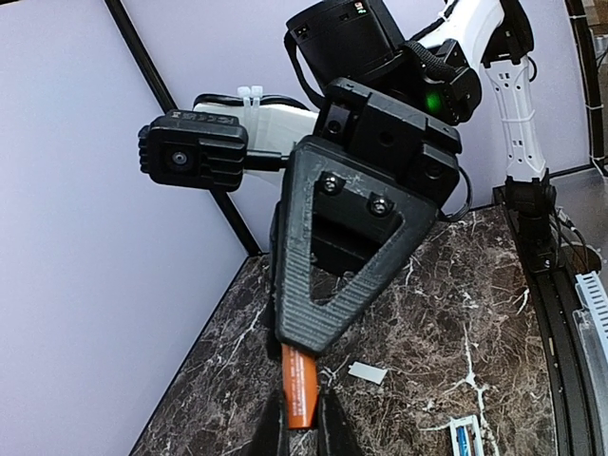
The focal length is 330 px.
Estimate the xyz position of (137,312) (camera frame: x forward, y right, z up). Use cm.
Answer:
(64.7, -35.0, -18.2)

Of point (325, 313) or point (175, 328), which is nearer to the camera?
point (325, 313)

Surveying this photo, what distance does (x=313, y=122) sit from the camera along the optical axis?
0.157 m

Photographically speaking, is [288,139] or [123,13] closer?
[288,139]

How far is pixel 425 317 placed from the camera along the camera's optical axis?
505 mm

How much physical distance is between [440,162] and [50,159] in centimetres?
70.5

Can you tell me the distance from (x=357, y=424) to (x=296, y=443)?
95 mm

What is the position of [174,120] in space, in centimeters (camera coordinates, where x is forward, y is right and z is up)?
(14.3, -5.8, 5.2)

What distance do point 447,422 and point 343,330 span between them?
37.2cm

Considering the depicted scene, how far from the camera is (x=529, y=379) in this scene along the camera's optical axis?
0.321 m

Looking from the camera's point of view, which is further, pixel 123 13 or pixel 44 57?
pixel 123 13

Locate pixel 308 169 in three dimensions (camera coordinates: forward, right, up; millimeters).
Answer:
(126, 5, 23)

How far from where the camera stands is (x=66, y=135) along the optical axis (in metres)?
0.565

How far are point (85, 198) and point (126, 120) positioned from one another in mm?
243

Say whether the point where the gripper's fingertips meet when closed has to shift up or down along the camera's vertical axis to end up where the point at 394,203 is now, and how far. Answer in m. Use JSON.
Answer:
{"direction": "up", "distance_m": 0.064}

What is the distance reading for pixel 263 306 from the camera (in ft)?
2.423

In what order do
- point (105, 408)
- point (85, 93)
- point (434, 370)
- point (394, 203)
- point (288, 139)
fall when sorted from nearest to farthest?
point (394, 203) < point (288, 139) < point (434, 370) < point (105, 408) < point (85, 93)

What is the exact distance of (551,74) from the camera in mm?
499

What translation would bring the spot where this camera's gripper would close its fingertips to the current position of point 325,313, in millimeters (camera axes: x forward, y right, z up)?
(6, 7, 28)

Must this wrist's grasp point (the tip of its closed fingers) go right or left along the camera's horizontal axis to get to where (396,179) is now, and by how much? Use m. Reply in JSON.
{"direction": "right", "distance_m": 0.041}

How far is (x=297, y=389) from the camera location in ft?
0.284

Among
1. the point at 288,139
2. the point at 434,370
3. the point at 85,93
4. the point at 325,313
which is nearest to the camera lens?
the point at 325,313

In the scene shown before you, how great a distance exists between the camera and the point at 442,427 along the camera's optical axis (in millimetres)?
336

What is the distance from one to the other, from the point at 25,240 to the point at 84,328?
0.674ft

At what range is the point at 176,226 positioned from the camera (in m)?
0.808

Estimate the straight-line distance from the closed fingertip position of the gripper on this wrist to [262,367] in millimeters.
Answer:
531

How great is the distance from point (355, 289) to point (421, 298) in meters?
0.494
